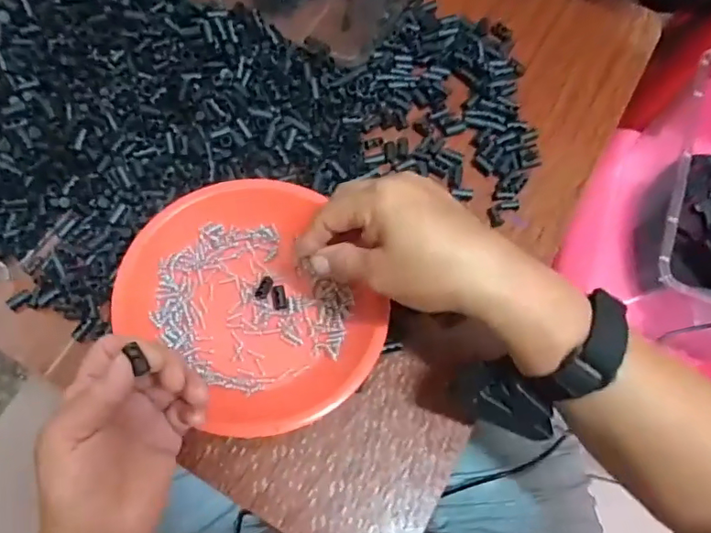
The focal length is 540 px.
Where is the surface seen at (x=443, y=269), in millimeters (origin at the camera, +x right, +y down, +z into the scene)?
(47, 3, 303)

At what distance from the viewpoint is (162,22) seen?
455mm

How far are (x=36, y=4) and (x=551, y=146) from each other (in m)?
0.435

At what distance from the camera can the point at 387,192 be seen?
0.315 meters

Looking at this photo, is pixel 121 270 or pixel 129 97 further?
pixel 129 97

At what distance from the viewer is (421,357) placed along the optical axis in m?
0.400

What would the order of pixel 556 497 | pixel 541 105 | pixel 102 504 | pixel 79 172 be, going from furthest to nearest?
pixel 541 105 > pixel 556 497 > pixel 79 172 > pixel 102 504

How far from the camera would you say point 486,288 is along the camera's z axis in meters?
0.303

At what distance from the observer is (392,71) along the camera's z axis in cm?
51.0

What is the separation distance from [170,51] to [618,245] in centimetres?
57.6

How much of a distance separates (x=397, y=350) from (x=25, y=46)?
0.370m

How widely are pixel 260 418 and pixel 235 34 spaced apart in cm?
33.0

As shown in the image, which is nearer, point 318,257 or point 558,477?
point 318,257

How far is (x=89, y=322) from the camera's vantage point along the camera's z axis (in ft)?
1.247

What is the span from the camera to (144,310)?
15.02 inches

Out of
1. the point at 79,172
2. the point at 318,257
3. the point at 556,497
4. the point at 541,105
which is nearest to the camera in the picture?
the point at 318,257

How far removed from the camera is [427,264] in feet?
0.997

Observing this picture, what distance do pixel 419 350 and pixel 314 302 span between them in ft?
0.280

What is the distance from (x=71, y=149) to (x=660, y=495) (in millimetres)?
464

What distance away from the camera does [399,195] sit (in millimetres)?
311

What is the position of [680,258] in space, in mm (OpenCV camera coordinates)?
(401, -4, 737)

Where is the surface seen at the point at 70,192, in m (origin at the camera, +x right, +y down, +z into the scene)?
(-0.227, -0.058, 0.407)
